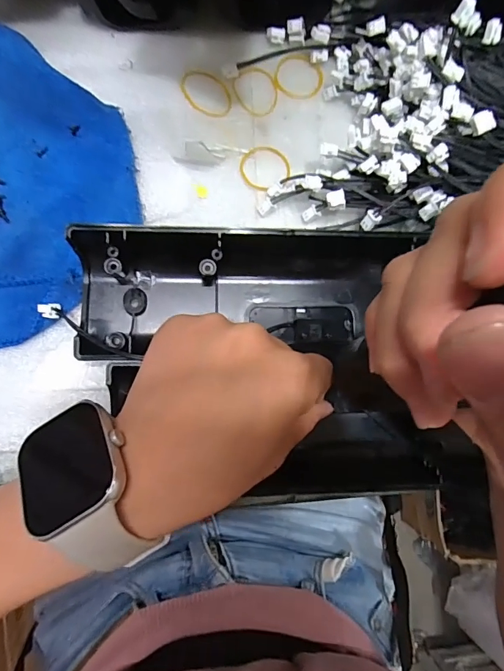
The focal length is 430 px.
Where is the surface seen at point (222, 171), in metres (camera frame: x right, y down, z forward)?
(-0.018, -0.100, 0.262)

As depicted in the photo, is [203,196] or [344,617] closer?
[203,196]

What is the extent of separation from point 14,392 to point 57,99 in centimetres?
16.2

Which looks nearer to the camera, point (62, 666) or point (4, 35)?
point (4, 35)

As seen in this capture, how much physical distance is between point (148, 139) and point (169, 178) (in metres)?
0.025

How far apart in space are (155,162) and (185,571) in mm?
321

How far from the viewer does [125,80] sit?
25.7 cm

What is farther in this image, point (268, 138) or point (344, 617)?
point (344, 617)

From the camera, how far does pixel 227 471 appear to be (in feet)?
0.548

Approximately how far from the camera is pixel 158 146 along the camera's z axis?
0.253m

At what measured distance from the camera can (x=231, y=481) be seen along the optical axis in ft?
0.555

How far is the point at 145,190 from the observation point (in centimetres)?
25.1

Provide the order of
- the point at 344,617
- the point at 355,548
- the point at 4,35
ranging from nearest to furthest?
the point at 4,35 → the point at 344,617 → the point at 355,548

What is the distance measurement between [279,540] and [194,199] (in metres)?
0.323

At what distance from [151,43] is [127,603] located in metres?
0.414

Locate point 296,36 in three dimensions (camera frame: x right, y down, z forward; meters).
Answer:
(0.028, -0.186, 0.267)

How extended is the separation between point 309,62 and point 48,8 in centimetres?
16.2

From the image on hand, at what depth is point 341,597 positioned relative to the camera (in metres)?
0.369

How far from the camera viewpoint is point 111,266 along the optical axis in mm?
228

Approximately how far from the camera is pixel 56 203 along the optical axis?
0.801 ft

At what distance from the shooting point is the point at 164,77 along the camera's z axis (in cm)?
26.2

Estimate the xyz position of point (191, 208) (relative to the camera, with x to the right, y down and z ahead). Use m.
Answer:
(-0.037, -0.077, 0.259)

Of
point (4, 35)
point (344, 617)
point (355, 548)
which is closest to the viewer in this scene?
point (4, 35)
